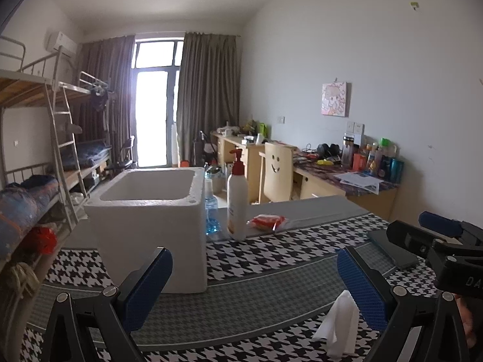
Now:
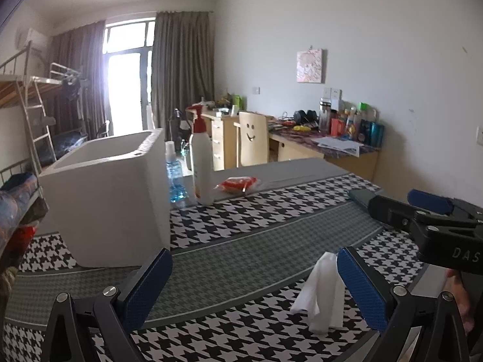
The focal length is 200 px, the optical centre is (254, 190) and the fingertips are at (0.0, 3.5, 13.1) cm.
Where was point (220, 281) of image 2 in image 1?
[253, 311]
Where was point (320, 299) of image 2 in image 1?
[337, 330]
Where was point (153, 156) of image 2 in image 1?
[202, 201]
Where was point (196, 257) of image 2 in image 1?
[232, 289]
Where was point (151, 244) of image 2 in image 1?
[193, 277]
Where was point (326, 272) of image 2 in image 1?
[344, 307]
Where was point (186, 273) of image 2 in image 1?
[223, 303]
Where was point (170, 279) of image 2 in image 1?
[207, 307]
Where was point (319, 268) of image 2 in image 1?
[338, 303]
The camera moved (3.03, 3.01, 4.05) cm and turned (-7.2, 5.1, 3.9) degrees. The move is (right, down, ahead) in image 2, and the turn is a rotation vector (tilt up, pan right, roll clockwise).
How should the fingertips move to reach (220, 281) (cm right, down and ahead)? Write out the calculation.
In image 1: (253, 311)
Lens distortion: too large to triangulate
Depth ≈ 24.1 cm
Right of the camera ≈ -4.5 cm
Down from the camera ≈ 11.9 cm
Offset = (right, down, depth) - fingertips = (-4.5, 11.9, 24.1) - (0.0, 3.5, 13.1) = (-4.5, 8.4, 11.0) cm
Would closing now pinch that exact spot? no
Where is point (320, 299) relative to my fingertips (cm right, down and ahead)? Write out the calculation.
In image 1: (337, 330)
Lens distortion: too large to triangulate
Depth ≈ 19.8 cm
Right of the camera ≈ 7.7 cm
Down from the camera ≈ 12.7 cm
Offset = (right, down, depth) - fingertips = (7.7, 12.7, 19.8) - (0.0, 3.5, 13.1) = (7.7, 9.2, 6.7) cm
Would closing now pinch that exact spot? no
